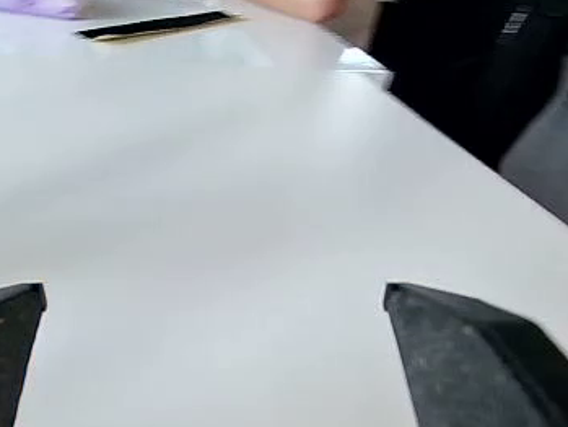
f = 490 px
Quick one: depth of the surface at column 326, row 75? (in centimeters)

59.5 centimeters.

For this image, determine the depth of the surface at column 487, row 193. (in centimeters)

40.4 centimeters.

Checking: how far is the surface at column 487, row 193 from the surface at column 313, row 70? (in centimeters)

27.5 centimeters.

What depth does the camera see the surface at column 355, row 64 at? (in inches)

25.7 inches.

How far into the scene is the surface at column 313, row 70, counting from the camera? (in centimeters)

59.9 centimeters.

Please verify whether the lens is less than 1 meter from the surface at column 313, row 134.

Yes.

